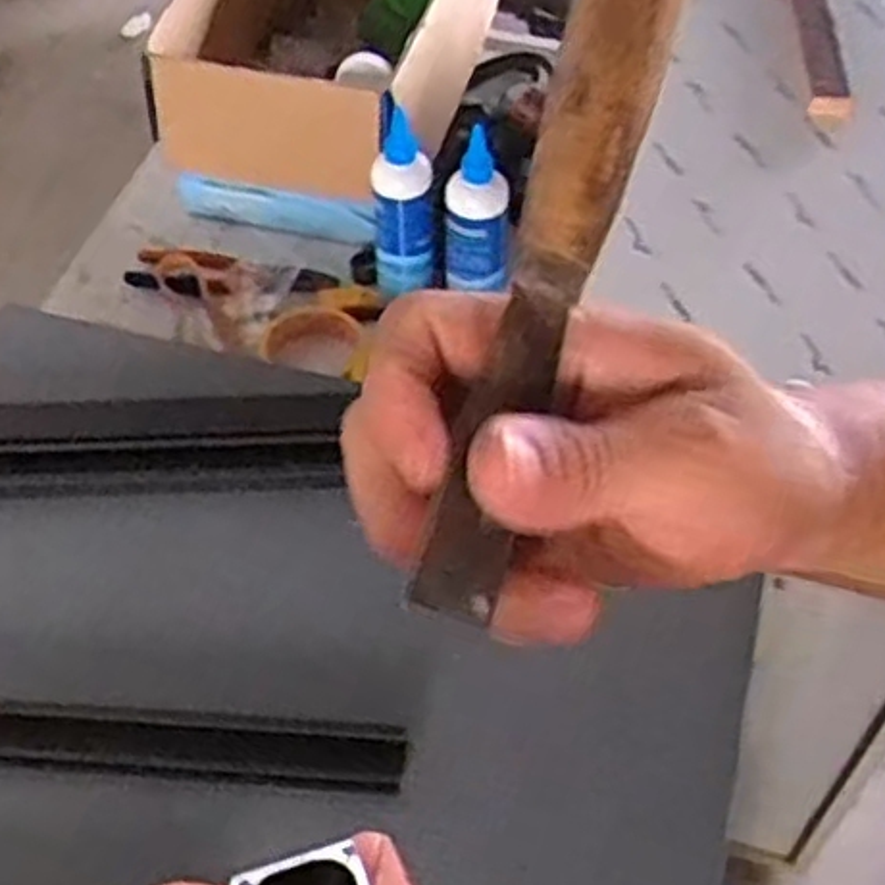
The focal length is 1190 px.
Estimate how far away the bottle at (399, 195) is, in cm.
98.3
